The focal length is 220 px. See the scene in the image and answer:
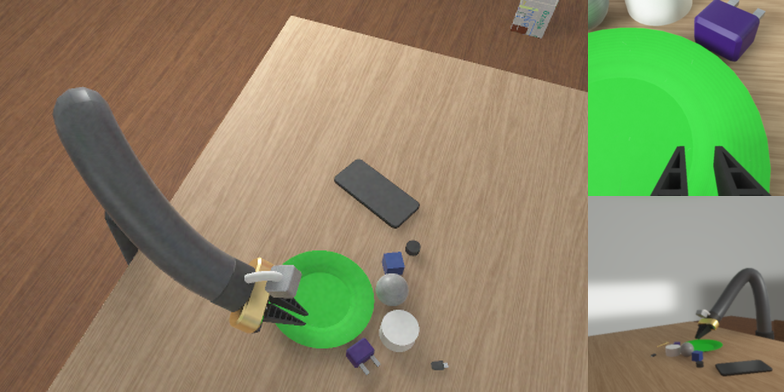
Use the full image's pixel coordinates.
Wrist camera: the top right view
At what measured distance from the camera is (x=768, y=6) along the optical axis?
190 mm

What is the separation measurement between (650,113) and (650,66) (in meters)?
0.034

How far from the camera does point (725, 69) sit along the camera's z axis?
14.0cm

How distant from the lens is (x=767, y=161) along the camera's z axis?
0.110 m

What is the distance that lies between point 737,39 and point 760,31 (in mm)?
46

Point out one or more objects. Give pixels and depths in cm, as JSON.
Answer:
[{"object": "plate", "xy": [625, 116], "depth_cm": 13.6}, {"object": "plug", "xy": [726, 28], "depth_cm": 14.3}]

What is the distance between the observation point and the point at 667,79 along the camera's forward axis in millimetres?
146

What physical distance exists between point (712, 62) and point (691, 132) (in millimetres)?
47

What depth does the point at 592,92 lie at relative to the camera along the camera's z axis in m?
0.146

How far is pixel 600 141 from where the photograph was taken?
0.128 m

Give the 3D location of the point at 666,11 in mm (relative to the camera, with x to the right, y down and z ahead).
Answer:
(-15, -68, 172)

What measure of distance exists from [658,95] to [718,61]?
0.045 metres

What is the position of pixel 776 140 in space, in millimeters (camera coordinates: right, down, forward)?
(52, 24, 130)

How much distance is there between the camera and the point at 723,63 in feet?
0.467

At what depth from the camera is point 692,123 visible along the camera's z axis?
13.1 cm
